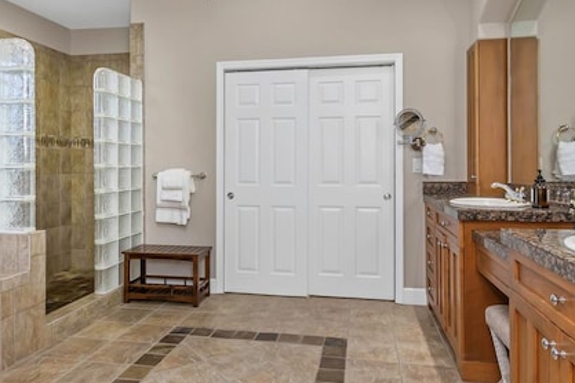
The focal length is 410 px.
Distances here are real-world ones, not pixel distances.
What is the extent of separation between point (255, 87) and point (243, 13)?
673 millimetres

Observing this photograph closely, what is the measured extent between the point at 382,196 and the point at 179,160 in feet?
5.98

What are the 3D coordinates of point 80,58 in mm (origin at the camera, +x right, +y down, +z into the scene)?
(-2424, -1562, 4612)

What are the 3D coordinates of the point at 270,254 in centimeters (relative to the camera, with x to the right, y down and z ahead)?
(-15, 54, 365)

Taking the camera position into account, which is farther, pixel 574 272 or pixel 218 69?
pixel 218 69

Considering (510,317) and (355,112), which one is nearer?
(510,317)

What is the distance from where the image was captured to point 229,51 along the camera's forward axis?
140 inches

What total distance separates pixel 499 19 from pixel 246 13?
2.03m

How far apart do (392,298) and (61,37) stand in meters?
4.45

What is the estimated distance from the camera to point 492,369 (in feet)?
7.39

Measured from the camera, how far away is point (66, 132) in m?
4.58

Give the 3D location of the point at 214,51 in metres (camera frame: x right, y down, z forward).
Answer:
(-0.66, -1.27, 3.57)

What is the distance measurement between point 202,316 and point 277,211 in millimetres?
1047

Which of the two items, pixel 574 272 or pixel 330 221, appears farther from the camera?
pixel 330 221

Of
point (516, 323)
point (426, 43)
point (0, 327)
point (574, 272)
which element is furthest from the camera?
point (426, 43)

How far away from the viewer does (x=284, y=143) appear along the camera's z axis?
11.7 ft

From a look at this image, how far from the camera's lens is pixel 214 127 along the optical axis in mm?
3620

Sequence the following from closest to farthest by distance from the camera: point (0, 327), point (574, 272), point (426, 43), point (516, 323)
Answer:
point (574, 272) < point (516, 323) < point (0, 327) < point (426, 43)

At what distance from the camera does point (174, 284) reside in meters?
3.69

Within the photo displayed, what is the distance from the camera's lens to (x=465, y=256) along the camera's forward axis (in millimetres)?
2192

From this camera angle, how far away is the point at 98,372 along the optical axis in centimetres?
236

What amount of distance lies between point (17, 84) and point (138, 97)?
1205 mm

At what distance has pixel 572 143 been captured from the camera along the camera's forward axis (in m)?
2.19
